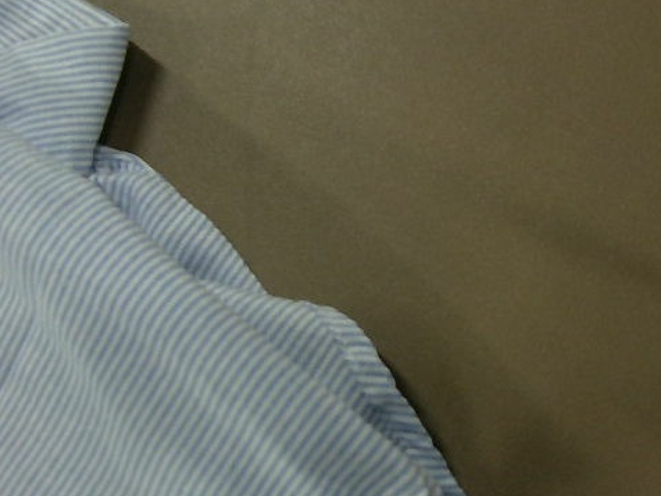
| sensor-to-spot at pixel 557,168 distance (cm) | 16 |
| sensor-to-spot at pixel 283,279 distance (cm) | 18 |
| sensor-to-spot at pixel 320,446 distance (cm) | 16 |
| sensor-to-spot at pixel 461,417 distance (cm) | 16 |
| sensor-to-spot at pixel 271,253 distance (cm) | 18 |
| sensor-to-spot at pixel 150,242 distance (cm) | 18 |
